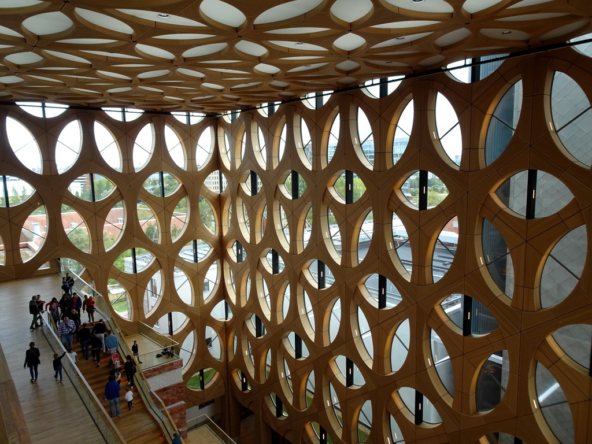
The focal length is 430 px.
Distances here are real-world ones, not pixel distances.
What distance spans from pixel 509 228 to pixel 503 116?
119 inches

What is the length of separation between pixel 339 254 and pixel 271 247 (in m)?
4.18

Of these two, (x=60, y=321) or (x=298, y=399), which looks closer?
(x=60, y=321)

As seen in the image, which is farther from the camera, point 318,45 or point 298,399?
point 298,399

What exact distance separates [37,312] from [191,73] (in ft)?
31.3

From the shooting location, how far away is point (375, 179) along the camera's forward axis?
14648mm

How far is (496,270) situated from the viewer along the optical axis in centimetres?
1208

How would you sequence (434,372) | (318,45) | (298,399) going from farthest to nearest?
(298,399), (434,372), (318,45)

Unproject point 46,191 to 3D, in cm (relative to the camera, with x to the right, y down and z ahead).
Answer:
(-1110, -135, 1903)

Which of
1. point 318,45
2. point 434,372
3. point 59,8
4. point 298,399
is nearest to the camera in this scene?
point 59,8

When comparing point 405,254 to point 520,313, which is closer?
point 520,313

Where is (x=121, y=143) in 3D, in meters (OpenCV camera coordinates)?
(-8.38, -3.78, 20.48)

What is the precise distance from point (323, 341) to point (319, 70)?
10.7 meters

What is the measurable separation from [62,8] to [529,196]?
36.5ft

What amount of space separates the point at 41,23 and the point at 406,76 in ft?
32.0

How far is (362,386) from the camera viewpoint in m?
16.1

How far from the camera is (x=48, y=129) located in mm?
18812

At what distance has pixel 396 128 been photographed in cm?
1420

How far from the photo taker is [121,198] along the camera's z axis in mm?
20781

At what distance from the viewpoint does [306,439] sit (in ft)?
63.2

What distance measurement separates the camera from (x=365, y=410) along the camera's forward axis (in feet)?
55.3

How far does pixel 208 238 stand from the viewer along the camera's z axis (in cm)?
2345

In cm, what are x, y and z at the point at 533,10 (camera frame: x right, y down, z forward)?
(434, -386, 781)
